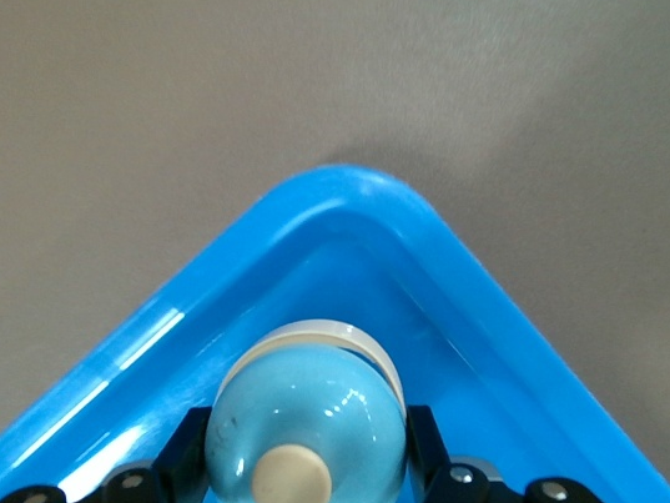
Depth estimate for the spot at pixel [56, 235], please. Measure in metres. 0.192
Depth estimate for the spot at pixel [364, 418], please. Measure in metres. 0.125
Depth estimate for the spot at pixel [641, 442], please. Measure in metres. 0.186
